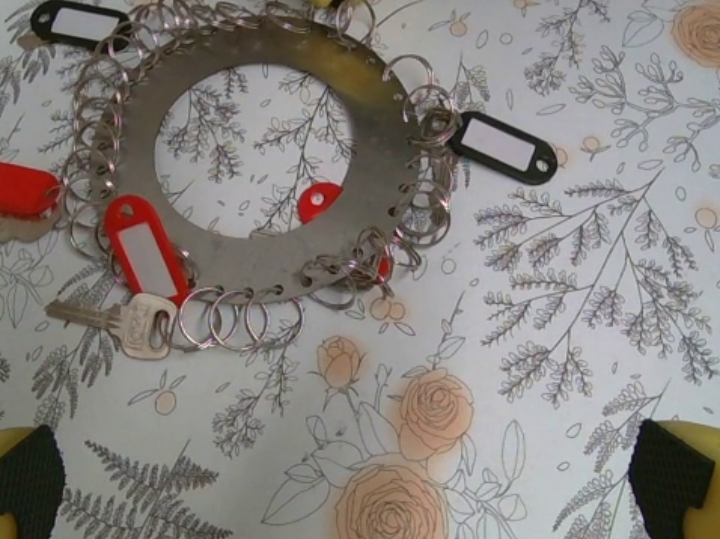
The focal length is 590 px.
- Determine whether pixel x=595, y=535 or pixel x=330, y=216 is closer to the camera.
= pixel x=595, y=535
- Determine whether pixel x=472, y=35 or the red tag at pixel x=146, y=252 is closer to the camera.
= red tag at pixel x=146, y=252
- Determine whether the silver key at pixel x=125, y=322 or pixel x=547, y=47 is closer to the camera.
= silver key at pixel x=125, y=322
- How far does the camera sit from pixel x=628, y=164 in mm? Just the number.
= 253
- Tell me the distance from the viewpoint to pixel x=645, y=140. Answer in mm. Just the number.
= 257
